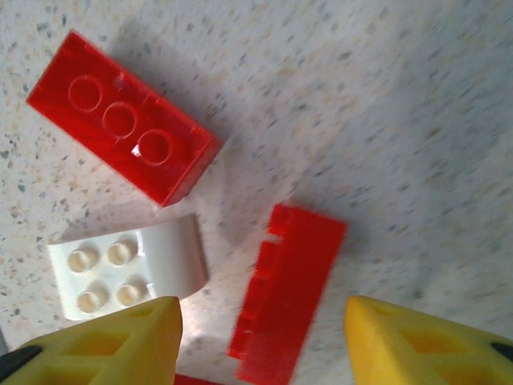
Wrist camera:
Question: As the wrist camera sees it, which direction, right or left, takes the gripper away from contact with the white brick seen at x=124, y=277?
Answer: right

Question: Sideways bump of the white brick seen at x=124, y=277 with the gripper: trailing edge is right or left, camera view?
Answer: right

